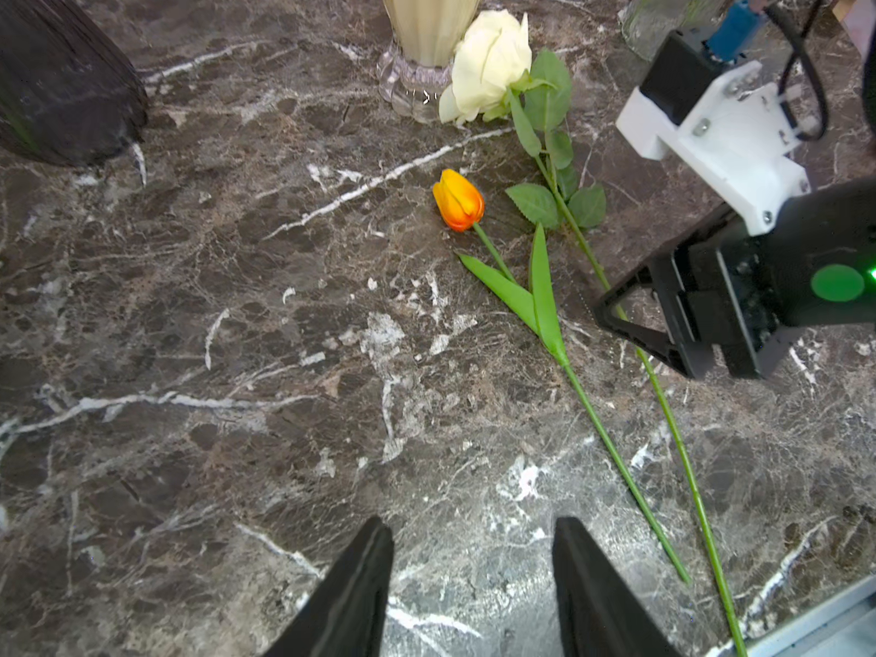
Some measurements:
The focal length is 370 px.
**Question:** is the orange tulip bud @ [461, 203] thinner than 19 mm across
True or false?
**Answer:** False

